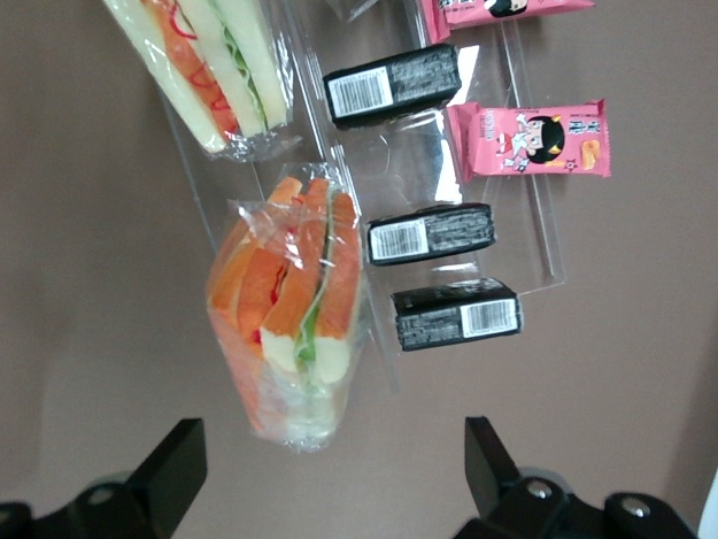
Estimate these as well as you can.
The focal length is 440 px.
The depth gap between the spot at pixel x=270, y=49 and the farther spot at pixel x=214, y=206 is 18.5 cm.
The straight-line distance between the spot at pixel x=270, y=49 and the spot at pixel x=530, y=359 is 35.0 cm.
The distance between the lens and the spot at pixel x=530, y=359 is 41.7 cm.
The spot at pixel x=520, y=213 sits 39.2 cm from the camera.
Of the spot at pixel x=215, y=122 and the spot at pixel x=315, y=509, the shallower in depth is the spot at pixel x=215, y=122.
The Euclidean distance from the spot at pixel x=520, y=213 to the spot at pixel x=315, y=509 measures 35.0 cm.
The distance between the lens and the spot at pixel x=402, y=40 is 36.0 cm.
